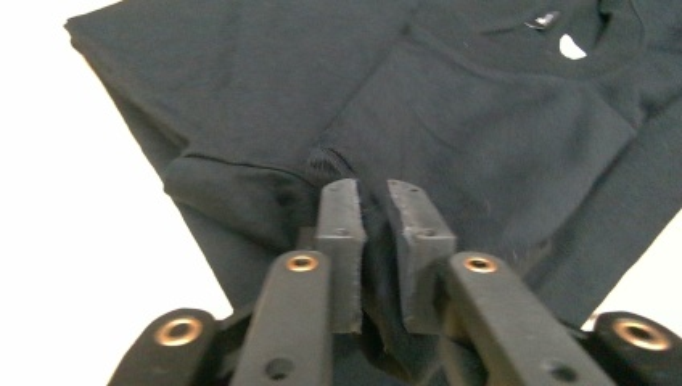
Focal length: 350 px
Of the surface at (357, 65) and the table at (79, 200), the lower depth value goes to the table at (79, 200).
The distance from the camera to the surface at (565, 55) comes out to 0.237m.
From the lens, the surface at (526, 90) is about 0.216m away.
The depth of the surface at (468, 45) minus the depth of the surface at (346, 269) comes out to 0.147m.
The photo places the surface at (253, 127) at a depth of 0.181m.
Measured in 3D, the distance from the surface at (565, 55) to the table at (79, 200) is 0.301m.
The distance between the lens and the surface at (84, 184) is 0.163m.
